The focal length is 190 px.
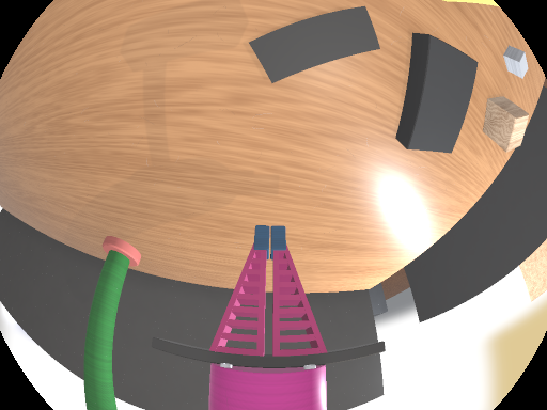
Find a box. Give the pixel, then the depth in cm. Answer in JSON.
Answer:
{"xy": [434, 96], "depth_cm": 8.8}

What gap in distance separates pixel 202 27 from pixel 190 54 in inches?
0.87

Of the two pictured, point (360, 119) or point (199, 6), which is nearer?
point (199, 6)

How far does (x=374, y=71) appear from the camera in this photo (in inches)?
3.94

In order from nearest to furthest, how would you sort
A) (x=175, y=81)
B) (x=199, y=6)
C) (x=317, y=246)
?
1. (x=199, y=6)
2. (x=175, y=81)
3. (x=317, y=246)

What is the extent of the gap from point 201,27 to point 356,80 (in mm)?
116

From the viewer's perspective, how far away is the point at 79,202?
192 millimetres

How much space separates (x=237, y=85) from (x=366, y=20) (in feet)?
0.328

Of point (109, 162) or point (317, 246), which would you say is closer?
point (109, 162)

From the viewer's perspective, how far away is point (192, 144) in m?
0.147

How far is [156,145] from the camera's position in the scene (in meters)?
0.144

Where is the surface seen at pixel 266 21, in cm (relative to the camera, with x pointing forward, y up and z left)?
(7.9, 11.8, 0.4)

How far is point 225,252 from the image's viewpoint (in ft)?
0.931

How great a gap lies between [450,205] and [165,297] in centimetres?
63.7

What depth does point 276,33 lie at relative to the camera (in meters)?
0.076

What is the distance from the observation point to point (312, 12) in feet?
0.239

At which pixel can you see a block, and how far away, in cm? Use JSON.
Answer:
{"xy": [315, 42], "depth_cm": 7.9}

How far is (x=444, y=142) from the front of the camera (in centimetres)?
11.5

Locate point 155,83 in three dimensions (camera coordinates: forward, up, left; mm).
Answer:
(103, 93, 91)
